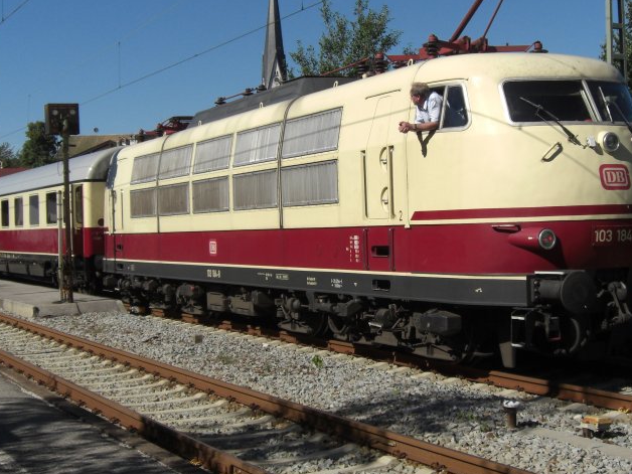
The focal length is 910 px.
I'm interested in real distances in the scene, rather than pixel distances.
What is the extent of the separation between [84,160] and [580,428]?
55.6ft

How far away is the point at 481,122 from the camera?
29.8 feet

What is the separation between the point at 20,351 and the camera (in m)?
14.7

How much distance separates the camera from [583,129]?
9.09 meters

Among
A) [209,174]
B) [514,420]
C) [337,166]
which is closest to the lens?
[514,420]

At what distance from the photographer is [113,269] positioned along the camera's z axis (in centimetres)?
1951

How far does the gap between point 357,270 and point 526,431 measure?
11.4 feet

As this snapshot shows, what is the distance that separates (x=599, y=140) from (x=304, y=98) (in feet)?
14.8

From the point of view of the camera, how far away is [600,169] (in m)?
8.97

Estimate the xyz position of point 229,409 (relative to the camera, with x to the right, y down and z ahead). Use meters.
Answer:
(-0.87, 1.75, 9.43)

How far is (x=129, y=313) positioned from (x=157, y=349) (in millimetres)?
5907

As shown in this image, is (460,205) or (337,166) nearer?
(460,205)

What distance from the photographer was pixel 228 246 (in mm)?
14172

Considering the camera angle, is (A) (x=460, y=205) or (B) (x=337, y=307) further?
(B) (x=337, y=307)

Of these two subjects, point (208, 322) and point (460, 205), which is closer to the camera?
point (460, 205)

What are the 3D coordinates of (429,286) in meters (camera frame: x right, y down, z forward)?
(1.19, 0.52, 9.55)

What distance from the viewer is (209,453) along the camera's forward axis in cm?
715

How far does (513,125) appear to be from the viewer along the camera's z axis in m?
8.94

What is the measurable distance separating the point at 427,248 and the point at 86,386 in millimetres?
4549

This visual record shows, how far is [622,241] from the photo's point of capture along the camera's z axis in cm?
905

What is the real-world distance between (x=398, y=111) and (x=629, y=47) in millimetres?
17258

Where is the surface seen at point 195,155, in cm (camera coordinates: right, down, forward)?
(-202, -137, 1541)

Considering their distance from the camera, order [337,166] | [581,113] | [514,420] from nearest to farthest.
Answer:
1. [514,420]
2. [581,113]
3. [337,166]
